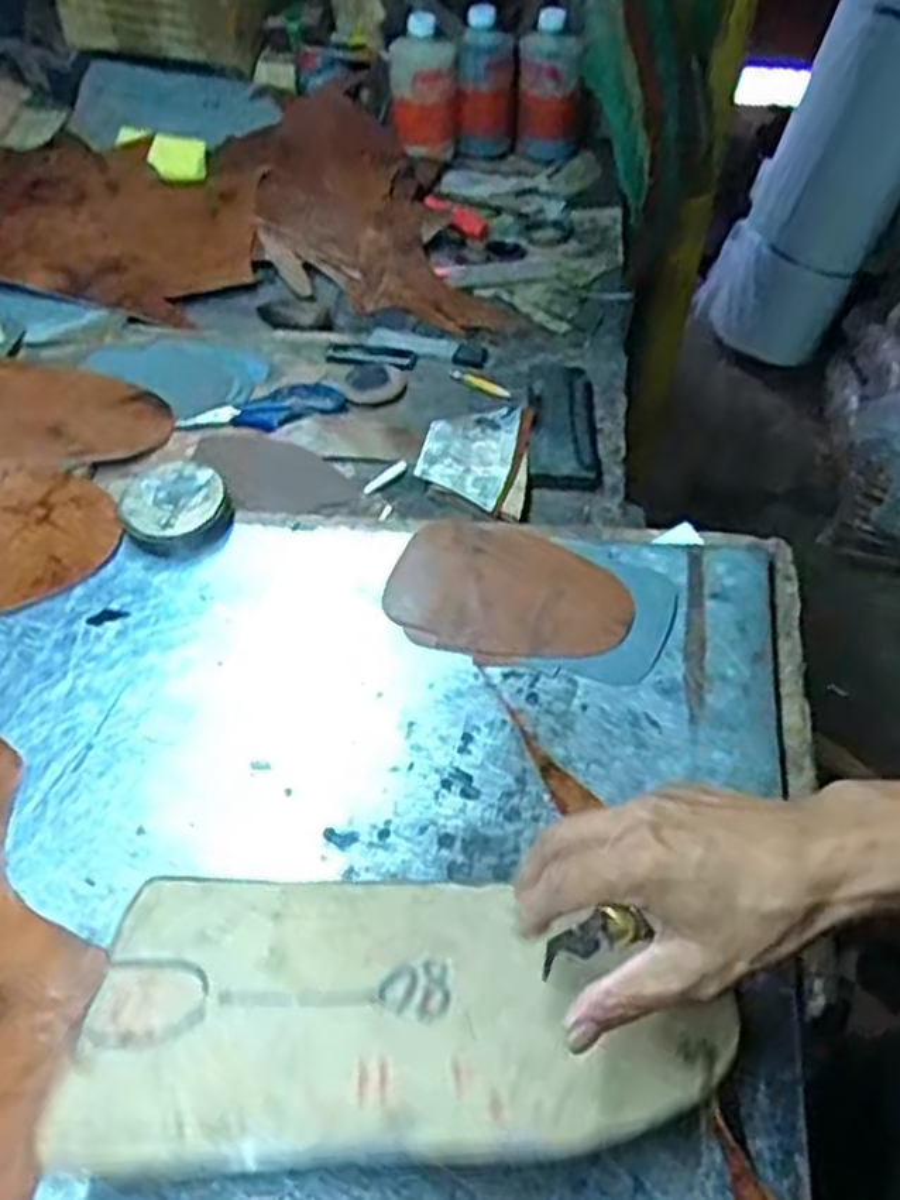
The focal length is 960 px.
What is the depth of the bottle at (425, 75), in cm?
109.5
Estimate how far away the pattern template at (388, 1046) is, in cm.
45.0
